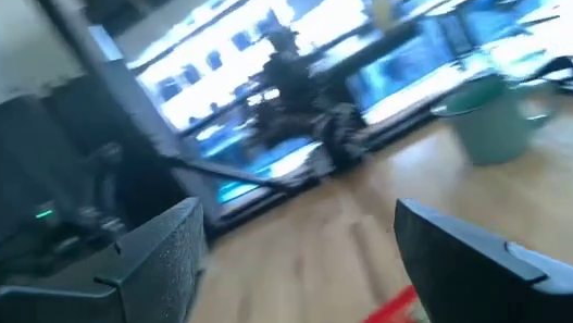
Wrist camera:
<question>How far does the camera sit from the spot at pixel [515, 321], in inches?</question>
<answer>The spot at pixel [515, 321] sits about 2.6 in away.</answer>
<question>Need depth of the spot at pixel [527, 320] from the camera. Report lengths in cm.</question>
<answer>6.2 cm, roughly.</answer>
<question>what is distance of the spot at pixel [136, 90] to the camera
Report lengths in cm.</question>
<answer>The camera is 88.9 cm from the spot at pixel [136, 90].</answer>
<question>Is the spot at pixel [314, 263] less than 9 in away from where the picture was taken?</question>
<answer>No.</answer>
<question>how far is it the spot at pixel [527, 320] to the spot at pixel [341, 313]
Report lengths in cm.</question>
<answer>Approximately 41.6 cm.</answer>
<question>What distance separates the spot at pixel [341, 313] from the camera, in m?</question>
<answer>Maybe 0.445 m.</answer>
